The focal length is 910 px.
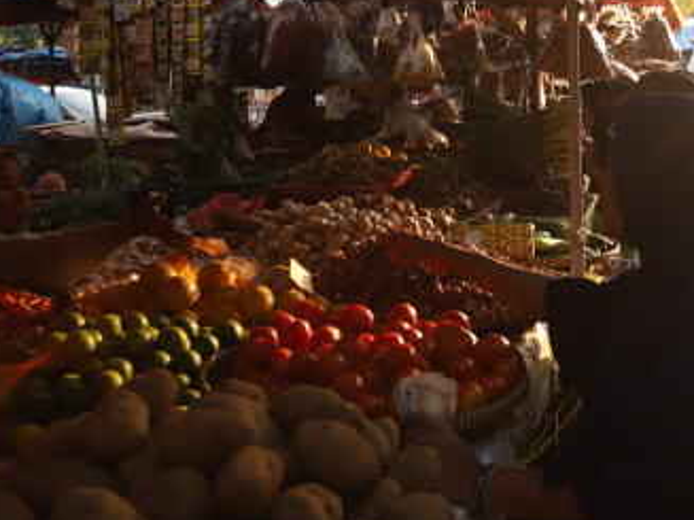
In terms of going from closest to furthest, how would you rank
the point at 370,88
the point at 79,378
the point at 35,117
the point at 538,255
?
the point at 79,378, the point at 538,255, the point at 370,88, the point at 35,117

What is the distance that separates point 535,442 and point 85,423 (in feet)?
5.27

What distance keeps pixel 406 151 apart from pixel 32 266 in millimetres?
3573

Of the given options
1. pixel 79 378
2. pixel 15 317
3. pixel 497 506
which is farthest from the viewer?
pixel 15 317

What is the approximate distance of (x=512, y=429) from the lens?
107 inches

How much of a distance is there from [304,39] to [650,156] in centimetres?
554

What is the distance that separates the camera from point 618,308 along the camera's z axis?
2.16 metres

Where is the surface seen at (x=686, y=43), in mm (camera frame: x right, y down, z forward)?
(10243, -6499, 25687)

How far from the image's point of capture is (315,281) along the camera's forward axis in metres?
4.37

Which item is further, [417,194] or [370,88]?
[370,88]

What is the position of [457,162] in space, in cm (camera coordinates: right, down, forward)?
(87, -76, 697)

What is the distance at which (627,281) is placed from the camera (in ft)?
7.20

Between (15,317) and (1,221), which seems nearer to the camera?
(15,317)

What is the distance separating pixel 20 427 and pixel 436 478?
106cm

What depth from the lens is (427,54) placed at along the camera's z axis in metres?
6.57

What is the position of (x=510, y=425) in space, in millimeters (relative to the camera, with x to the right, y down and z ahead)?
(490, 484, 2711)

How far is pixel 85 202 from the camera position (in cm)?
736

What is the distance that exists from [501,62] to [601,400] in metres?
7.21

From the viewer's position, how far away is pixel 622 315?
1970mm

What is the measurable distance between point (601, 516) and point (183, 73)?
23.1 ft

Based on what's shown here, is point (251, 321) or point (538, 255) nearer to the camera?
point (251, 321)

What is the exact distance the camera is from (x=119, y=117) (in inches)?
397

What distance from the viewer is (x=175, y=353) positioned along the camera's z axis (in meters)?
2.84
